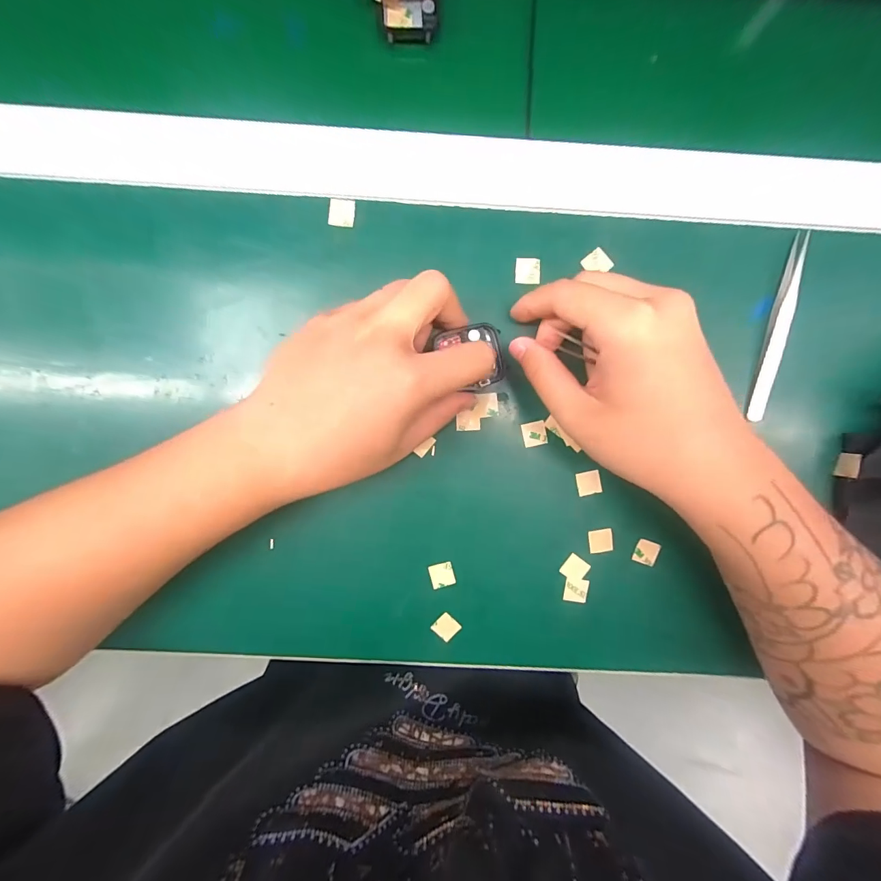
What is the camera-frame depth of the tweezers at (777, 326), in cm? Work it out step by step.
Edges: (806, 230), (751, 422)
Real span across the view ≈ 12.5 cm
Span in pixels = sqrt((806 - 751)^2 + (422 - 230)^2) = 200 px
Focal length ≈ 410 px
Distance from the camera = focal length * real span / span in pixels = 410 * 12.5 / 200 = 25.6 cm
